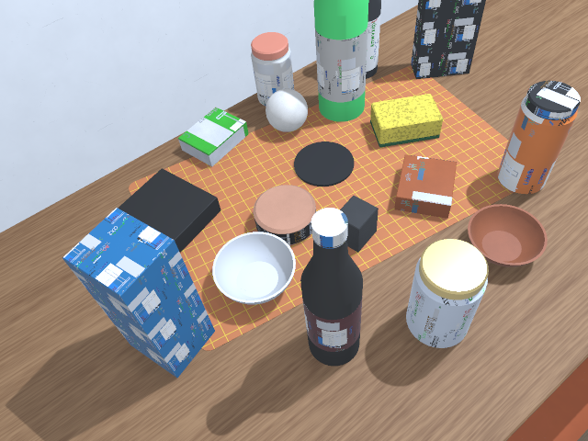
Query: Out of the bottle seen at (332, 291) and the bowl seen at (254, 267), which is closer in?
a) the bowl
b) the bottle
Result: b)
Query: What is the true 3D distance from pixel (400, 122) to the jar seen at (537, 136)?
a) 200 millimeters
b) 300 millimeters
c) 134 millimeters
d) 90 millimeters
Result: a)
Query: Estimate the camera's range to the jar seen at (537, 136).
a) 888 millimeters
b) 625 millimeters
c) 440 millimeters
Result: b)
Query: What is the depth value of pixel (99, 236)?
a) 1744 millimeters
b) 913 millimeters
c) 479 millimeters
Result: c)
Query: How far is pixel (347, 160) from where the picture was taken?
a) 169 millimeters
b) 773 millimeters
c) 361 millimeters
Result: b)
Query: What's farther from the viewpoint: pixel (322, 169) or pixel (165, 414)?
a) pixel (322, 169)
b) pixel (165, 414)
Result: a)
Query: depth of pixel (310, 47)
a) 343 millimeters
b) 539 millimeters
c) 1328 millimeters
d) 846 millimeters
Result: c)
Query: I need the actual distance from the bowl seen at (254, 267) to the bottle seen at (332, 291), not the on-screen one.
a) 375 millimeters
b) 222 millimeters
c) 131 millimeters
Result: b)
